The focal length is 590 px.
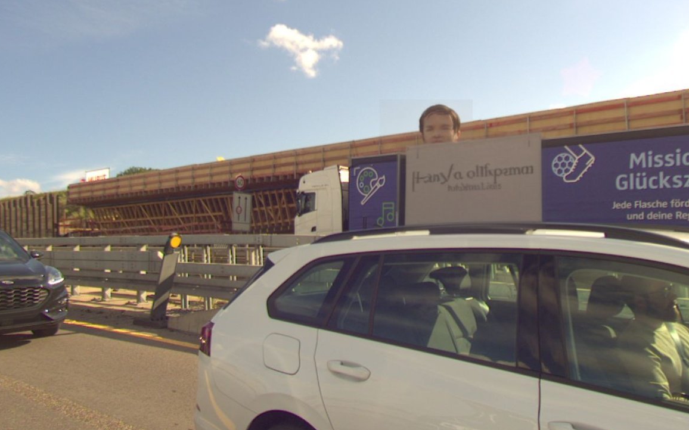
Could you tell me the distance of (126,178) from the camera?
4186cm

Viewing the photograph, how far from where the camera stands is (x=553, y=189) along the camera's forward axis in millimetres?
16734

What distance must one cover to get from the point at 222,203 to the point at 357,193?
22158mm

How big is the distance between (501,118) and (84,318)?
718 inches

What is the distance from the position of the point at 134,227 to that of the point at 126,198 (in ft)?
13.5

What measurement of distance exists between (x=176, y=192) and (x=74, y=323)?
29.0m

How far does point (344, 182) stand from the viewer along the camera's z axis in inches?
855

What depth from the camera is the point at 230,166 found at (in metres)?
34.5

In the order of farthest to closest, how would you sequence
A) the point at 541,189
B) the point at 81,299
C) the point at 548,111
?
the point at 548,111, the point at 541,189, the point at 81,299

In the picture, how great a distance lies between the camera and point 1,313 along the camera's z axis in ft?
25.2

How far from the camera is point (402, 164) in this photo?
2006cm

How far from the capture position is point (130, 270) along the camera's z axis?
11420 millimetres

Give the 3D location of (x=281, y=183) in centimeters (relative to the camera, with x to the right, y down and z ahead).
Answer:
(-342, -172, 3267)

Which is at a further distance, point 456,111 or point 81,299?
point 456,111

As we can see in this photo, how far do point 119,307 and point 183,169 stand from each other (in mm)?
27314

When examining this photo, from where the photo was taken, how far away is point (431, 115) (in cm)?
2606

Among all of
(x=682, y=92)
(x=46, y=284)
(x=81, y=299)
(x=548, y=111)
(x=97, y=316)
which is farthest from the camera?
(x=548, y=111)

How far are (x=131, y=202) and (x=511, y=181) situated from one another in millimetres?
32221

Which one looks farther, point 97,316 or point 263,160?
point 263,160

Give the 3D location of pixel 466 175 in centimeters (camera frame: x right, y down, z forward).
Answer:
(381, -119, 1851)

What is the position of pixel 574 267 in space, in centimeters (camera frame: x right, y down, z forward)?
(79, 17, 203)

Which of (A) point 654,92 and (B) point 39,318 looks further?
(A) point 654,92

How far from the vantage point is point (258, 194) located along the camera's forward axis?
37.0 metres
